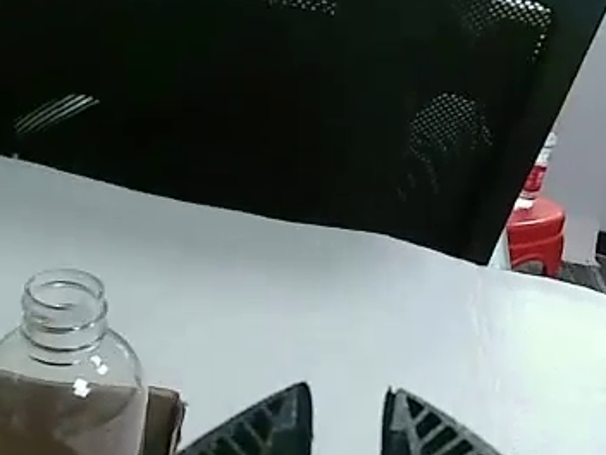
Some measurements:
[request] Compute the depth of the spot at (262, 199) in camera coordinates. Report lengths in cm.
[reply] 69.6 centimetres from the camera.
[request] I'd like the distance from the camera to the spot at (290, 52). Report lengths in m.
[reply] 0.611 metres.
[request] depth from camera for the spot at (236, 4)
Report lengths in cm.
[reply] Somewhere near 59.6 centimetres.
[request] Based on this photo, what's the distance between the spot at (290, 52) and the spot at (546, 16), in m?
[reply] Best guess: 0.193 metres.
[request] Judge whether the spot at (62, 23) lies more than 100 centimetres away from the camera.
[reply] No.
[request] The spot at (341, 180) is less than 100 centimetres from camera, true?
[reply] Yes.
